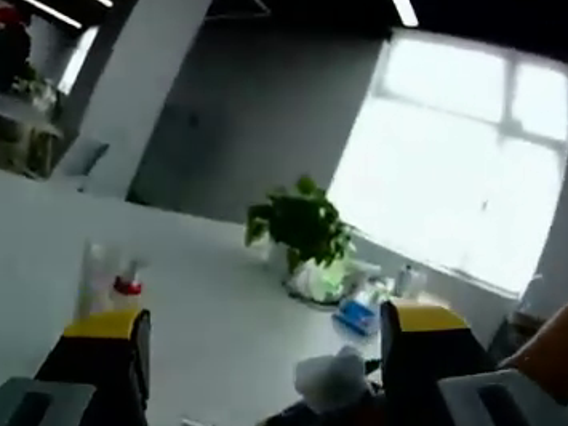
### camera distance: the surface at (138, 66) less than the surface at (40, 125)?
No

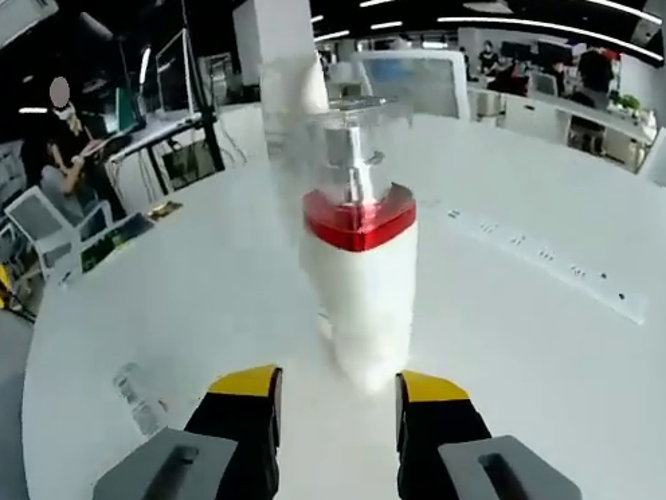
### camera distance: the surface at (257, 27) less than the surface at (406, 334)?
No

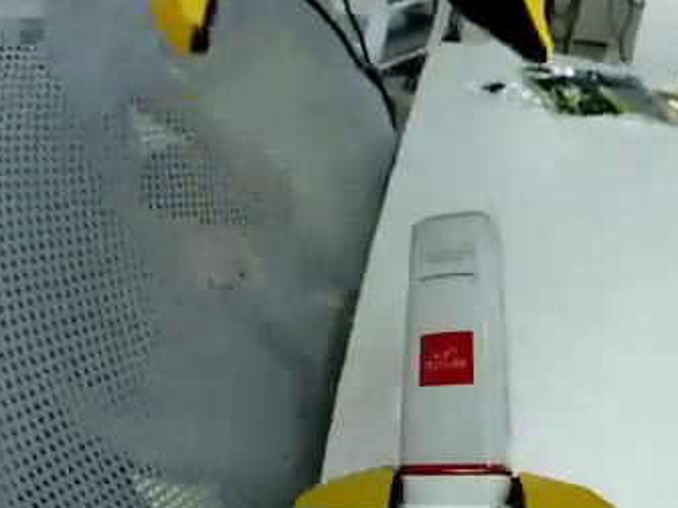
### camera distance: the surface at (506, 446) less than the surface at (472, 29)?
Yes

